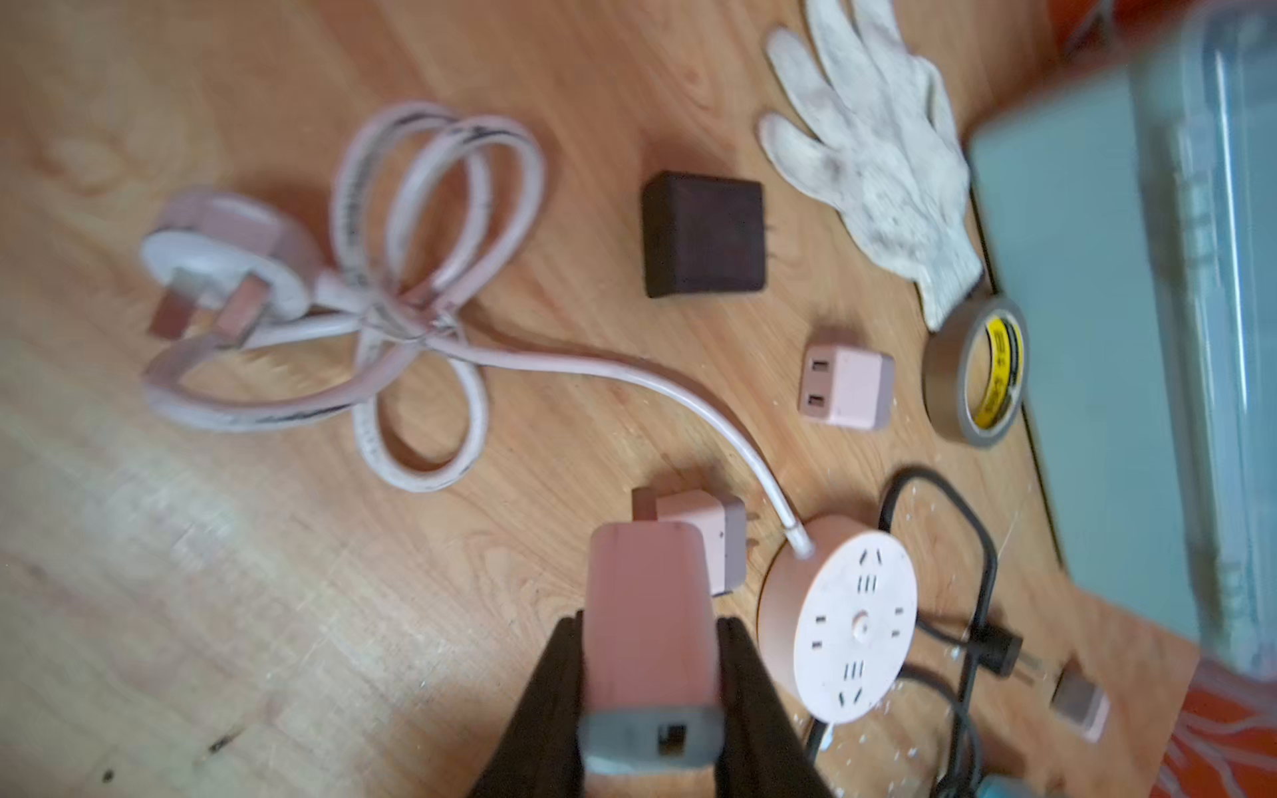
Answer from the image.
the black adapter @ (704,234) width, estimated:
5.5 centimetres
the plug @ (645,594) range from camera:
8.3 centimetres
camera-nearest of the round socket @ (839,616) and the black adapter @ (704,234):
the black adapter
